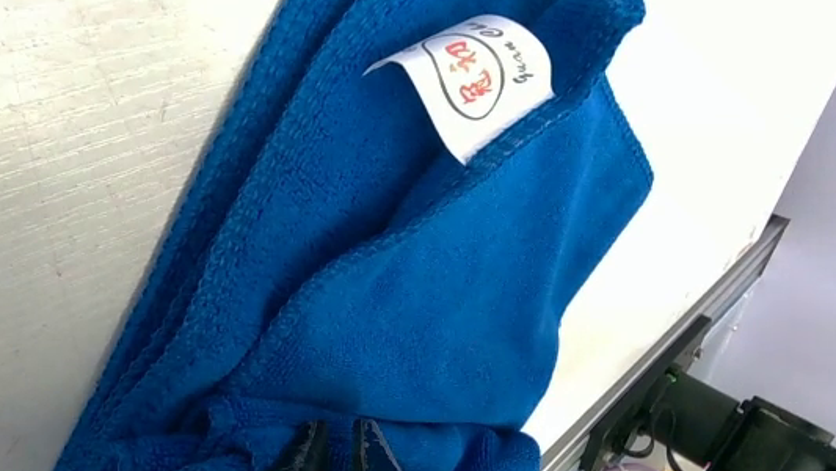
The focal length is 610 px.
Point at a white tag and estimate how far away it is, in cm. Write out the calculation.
Pixel: (480, 74)
Edge pixels: (434, 34), (506, 128)
Span in the image = √((506 - 434)² + (128 - 34)²) = 118 px
Actual span ≈ 2.3 cm
Distance from the camera = focal length × actual span / span in the image = 610 × 2.3 / 118 = 11.9 cm
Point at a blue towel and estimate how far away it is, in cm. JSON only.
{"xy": [344, 275], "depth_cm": 13.8}
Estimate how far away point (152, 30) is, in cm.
9.3
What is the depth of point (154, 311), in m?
0.118
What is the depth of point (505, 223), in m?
0.174
